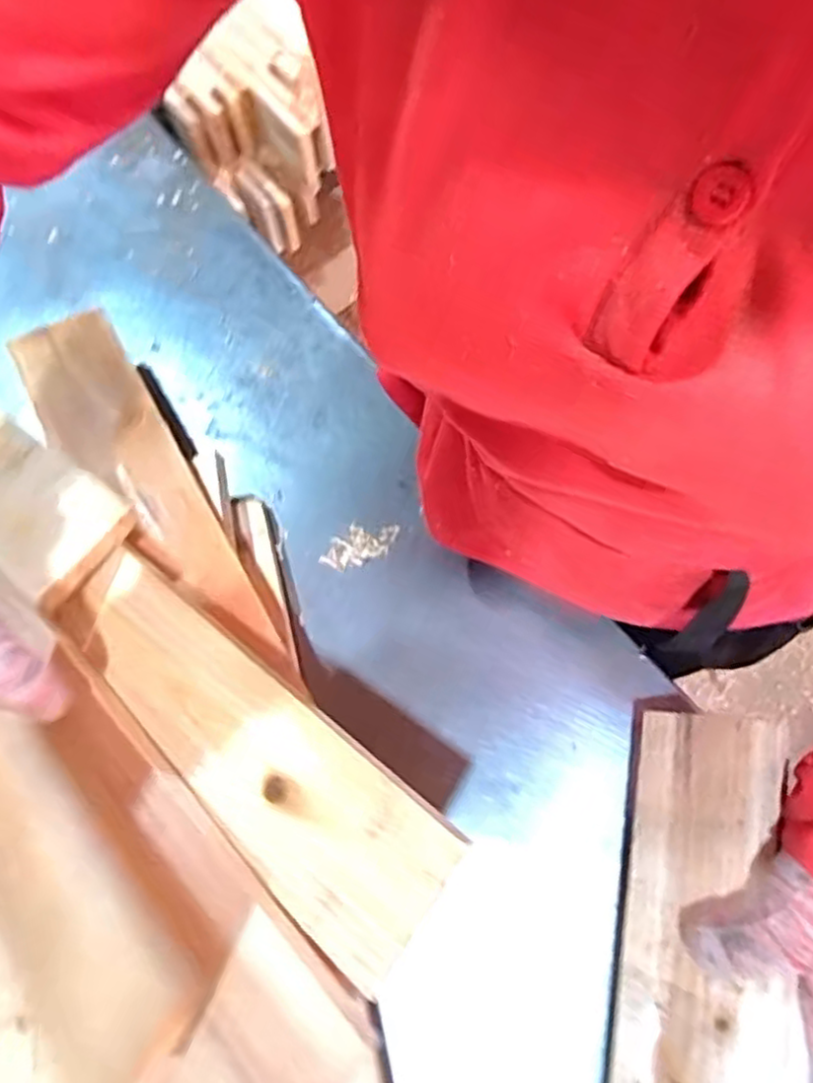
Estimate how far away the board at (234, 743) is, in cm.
37.1
